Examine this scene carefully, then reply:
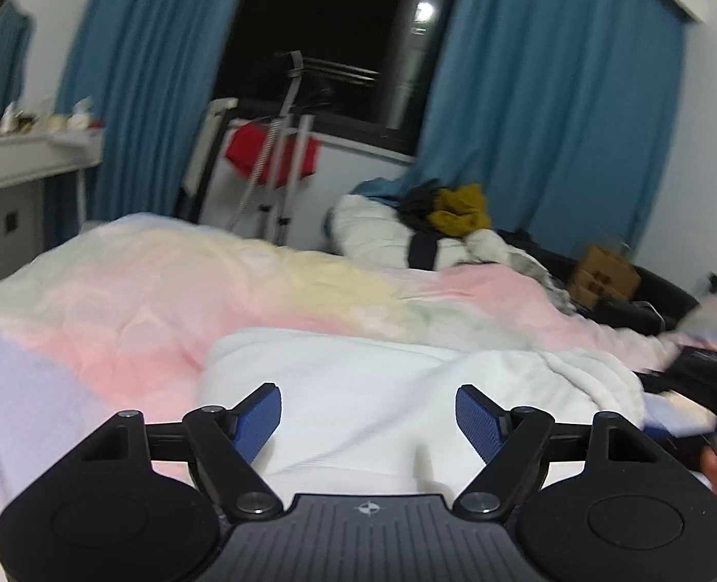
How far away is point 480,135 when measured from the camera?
1516 mm

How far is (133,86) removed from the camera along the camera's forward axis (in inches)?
56.57

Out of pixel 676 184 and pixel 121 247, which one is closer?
pixel 121 247

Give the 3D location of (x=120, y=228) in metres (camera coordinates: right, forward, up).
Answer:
(-0.438, 0.612, 0.116)

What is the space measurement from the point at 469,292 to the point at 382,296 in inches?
6.93

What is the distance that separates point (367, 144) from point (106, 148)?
4.253 ft

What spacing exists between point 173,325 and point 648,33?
2.434m

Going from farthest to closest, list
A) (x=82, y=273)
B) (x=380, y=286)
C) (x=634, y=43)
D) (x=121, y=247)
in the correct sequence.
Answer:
(x=634, y=43)
(x=380, y=286)
(x=121, y=247)
(x=82, y=273)

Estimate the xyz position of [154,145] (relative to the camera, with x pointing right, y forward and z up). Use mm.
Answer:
(-955, 1544, 680)

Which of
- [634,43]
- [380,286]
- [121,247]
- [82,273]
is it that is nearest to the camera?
[82,273]

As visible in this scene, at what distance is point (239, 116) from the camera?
1635 millimetres

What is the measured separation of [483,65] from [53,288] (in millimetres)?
1658

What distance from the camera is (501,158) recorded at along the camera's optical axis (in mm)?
1554

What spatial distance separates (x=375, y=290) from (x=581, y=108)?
4.975 feet

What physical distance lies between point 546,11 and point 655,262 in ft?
4.541

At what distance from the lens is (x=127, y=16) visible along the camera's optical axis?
4.306 ft

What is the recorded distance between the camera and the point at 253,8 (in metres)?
1.479

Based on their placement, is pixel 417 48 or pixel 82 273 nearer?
pixel 82 273

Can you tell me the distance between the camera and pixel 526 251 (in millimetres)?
1433

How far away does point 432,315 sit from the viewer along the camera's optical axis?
0.615 meters

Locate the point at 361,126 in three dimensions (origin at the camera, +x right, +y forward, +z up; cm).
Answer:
(1.2, 168.3, 75.9)

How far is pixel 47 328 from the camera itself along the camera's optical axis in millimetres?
329
